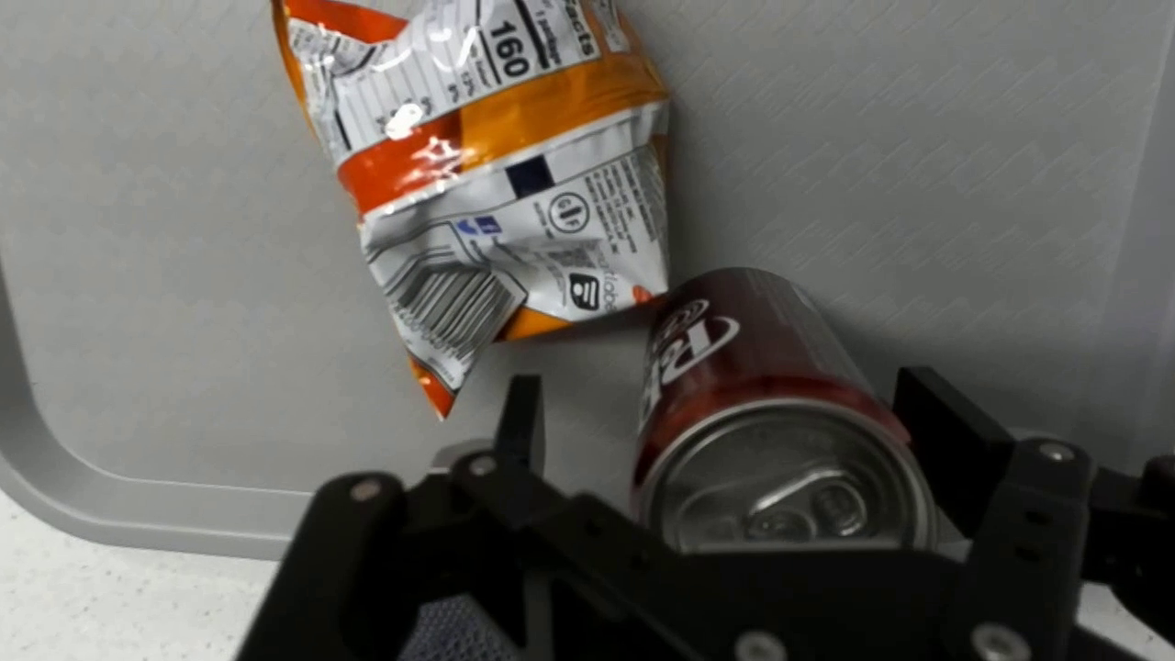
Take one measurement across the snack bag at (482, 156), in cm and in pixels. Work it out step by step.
Physical span ≈ 8.5 cm
Endpoints: (357, 208), (661, 83)
Span in the image = √((661 - 357)² + (208 - 83)²) = 329 px
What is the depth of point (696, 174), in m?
0.21
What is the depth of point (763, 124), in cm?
20.1
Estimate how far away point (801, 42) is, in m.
0.19
